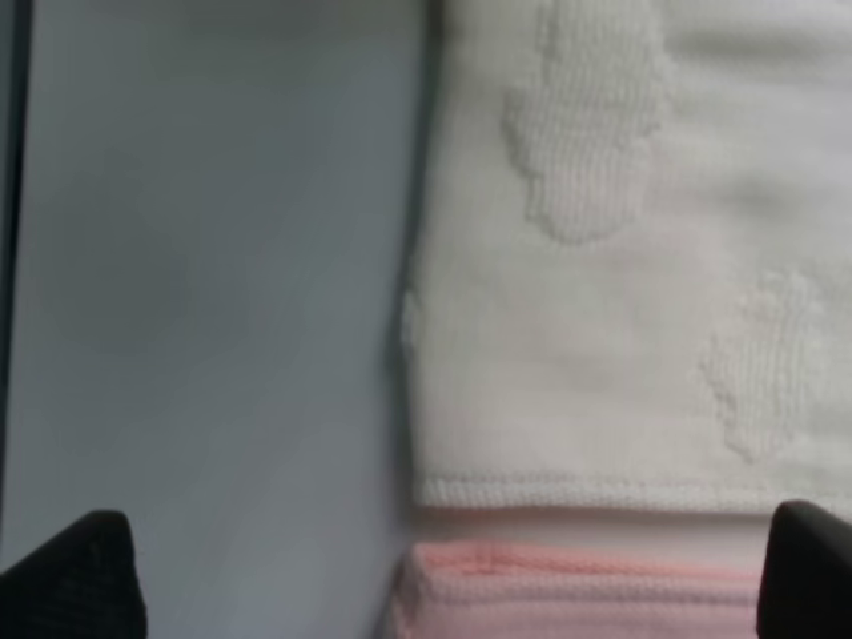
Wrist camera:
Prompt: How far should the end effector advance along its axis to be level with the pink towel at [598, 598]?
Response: approx. 31 mm

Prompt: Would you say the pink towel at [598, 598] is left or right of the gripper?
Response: right

